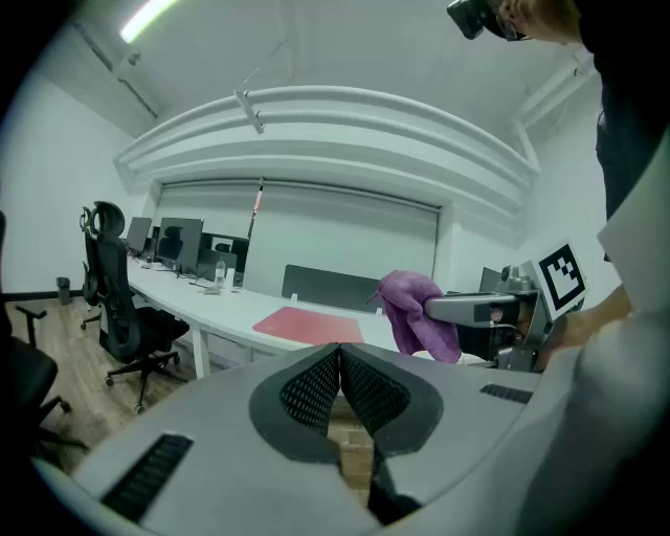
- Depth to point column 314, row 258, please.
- The camera is 52.8 inches from point column 314, row 258.
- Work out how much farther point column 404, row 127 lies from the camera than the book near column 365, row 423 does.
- I can't answer that: there isn't a book in the photo.
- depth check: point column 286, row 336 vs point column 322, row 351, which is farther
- It's point column 286, row 336.
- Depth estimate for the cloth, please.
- It's roughly 6.9 inches from the lens.
